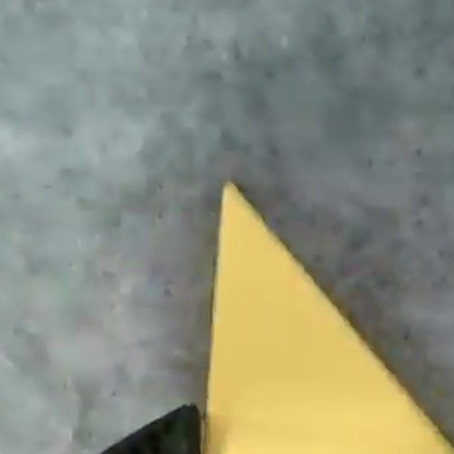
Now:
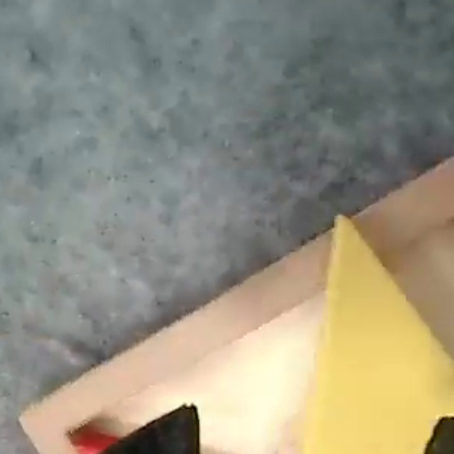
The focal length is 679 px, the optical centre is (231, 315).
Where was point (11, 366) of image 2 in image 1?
out of view
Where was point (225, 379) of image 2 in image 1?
out of view
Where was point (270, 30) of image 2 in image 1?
out of view
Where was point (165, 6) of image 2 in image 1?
out of view
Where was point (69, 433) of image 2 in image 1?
out of view
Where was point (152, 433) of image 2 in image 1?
on the gripper
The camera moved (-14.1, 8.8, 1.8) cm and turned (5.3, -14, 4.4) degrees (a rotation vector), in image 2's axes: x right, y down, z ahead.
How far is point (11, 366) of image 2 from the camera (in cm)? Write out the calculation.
Match in image 1: out of view, so can't triangulate
Depth ≈ 18.5 cm
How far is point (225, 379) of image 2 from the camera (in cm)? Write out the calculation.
Match in image 1: out of view, so can't triangulate
Depth ≈ 16.8 cm
